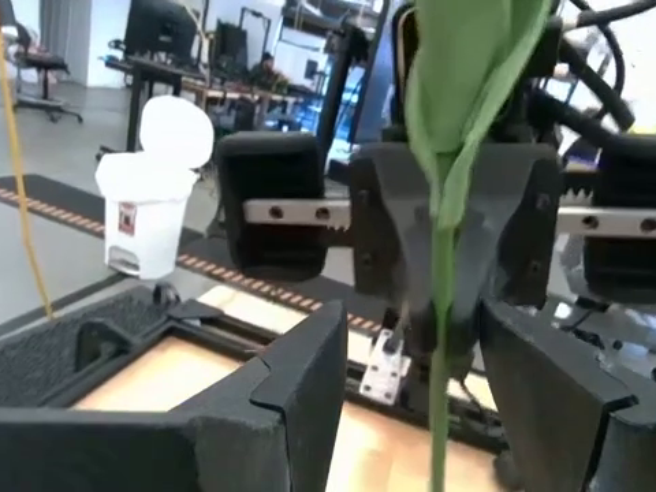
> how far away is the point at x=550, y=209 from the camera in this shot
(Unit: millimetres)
140 millimetres
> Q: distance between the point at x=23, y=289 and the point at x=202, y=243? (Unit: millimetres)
1068 millimetres
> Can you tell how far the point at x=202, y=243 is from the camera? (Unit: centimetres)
306.4 centimetres
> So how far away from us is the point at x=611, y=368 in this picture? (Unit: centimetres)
6.5 centimetres
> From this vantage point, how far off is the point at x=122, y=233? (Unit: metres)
2.434 metres
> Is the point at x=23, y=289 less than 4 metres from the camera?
yes
